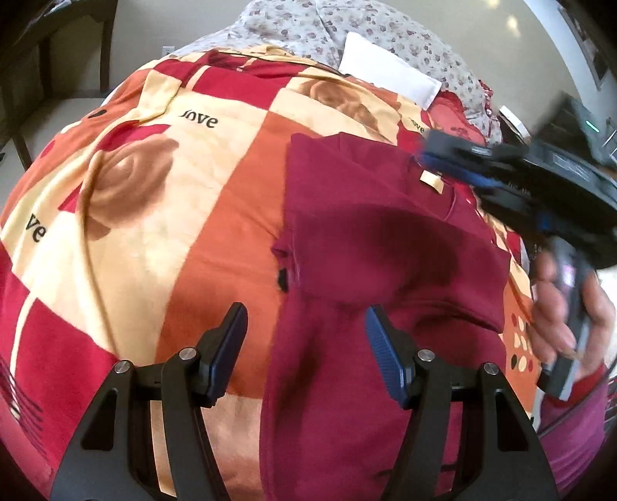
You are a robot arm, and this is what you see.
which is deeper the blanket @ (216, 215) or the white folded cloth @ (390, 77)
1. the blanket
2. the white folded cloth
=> 2. the white folded cloth
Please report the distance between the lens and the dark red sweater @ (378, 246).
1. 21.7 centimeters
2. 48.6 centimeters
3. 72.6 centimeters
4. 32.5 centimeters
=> 1. 21.7 centimeters
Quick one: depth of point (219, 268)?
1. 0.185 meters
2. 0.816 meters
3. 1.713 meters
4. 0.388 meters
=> 1. 0.185 meters
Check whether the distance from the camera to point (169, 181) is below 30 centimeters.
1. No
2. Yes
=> 2. Yes
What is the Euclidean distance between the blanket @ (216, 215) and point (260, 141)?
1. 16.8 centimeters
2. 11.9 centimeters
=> 2. 11.9 centimeters
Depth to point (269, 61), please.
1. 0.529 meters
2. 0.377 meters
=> 2. 0.377 meters
